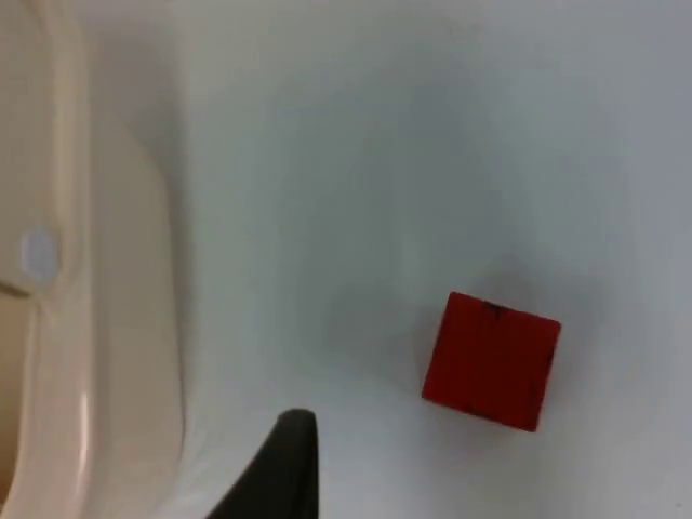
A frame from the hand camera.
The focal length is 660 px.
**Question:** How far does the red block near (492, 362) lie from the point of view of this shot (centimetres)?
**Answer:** Roughly 28.1 cm.

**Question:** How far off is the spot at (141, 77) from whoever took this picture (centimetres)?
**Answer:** The depth is 38.9 cm.

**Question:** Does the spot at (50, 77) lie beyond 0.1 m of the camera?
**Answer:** Yes

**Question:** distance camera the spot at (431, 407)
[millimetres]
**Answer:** 328 mm.

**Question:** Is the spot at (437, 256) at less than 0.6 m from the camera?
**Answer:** Yes

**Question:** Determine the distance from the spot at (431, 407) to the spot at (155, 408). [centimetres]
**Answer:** It comes to 13.2 cm.

